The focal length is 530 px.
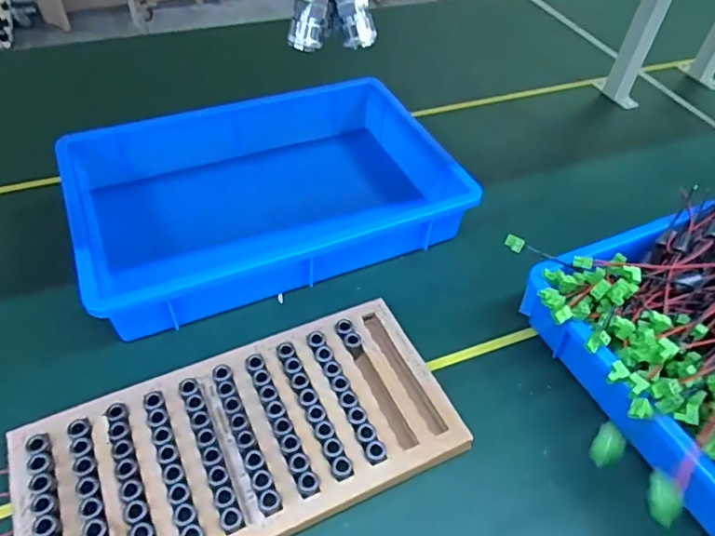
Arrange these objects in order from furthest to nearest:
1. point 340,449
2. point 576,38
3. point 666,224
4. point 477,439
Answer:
1. point 576,38
2. point 666,224
3. point 477,439
4. point 340,449

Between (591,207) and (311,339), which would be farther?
(591,207)

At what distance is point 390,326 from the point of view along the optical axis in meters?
0.55

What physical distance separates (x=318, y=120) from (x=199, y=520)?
55.4cm

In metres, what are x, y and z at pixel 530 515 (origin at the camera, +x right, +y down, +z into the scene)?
(0.148, 0.213, 0.459)

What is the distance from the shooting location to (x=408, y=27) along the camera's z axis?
1017 mm

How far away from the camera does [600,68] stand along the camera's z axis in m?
0.98

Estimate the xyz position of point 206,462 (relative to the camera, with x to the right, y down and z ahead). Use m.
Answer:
(-0.124, 0.160, 0.438)

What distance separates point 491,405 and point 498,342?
7.8 centimetres

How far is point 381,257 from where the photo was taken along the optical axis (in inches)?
24.69

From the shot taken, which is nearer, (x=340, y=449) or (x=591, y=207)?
(x=340, y=449)

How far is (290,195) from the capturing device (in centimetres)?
72.5

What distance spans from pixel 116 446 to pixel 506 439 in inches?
13.48

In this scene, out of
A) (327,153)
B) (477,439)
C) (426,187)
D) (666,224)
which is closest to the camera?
(477,439)

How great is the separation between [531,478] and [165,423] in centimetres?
32.5

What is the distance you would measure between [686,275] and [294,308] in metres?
0.40

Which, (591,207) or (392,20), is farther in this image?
(392,20)

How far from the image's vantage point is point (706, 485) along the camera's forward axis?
408mm

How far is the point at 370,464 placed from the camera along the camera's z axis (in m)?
0.45

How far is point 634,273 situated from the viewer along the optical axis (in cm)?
50.8

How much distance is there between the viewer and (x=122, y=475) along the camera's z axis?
425 mm

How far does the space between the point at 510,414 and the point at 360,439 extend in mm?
155

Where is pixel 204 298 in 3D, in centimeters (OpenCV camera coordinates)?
(-15.4, 3.0, 53.8)
